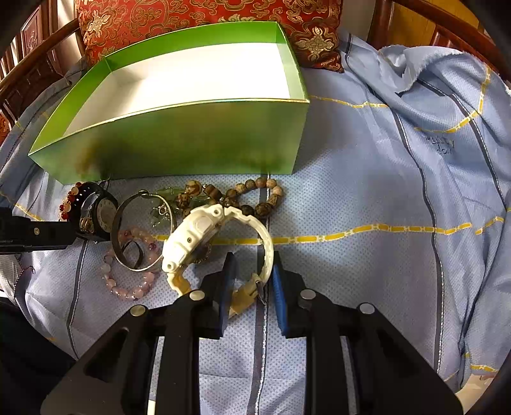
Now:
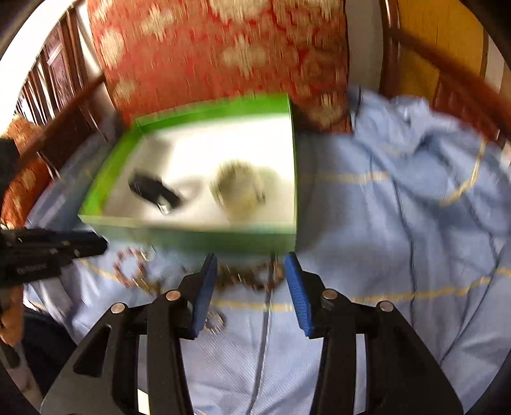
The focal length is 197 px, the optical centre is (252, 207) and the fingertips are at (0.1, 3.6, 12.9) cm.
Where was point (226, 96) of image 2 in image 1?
[208, 22]
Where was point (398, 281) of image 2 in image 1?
[417, 210]
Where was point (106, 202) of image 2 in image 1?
[62, 132]
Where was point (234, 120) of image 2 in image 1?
[215, 47]
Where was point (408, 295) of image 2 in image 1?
[430, 229]
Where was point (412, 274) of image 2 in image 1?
[428, 205]
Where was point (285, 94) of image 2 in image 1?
[274, 21]
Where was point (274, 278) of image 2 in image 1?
[269, 200]
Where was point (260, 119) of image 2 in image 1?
[246, 42]
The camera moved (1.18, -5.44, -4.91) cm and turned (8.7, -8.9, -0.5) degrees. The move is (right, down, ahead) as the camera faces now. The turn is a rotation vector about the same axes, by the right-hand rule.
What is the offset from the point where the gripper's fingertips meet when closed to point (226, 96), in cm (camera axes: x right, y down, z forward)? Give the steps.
Match in image 1: (208, 22)
Lens distortion: too large to triangulate
Estimated depth ≈ 25.2 cm
Right of the camera ≈ -3.8 cm
Down from the camera ≈ -16.3 cm
Offset = (right, down, depth) - fingertips = (-3.8, -16.3, 25.2) - (0.1, 3.6, 12.9) = (-3.9, -19.9, 12.3) cm
Would the fingertips close on that exact spot? no
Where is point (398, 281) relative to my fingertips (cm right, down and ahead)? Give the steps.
Match in image 1: (417, 210)
Lens distortion: too large to triangulate
Estimated depth ≈ 15.0 cm
Right of the camera ≈ 14.9 cm
Down from the camera ≈ 7.6 cm
Offset = (right, down, depth) - fingertips = (14.9, 7.6, 15.0) - (0.1, 3.6, 12.9) = (14.8, 4.0, 2.1) cm
Would the fingertips close on that exact spot? no
